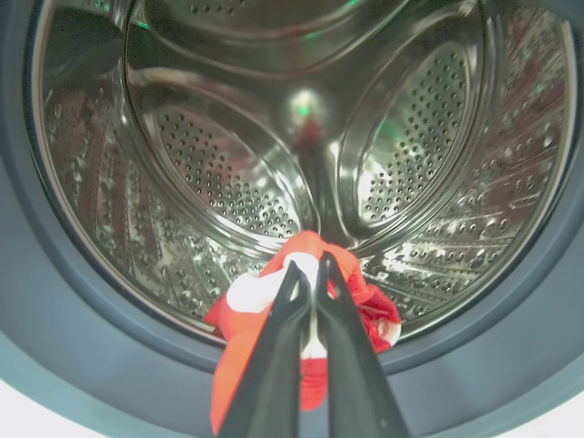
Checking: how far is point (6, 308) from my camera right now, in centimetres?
14.4cm.
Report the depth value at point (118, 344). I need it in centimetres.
Point (118, 344) sits about 20.0cm away.
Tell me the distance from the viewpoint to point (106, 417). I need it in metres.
0.169m from the camera.
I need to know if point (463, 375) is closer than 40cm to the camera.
Yes
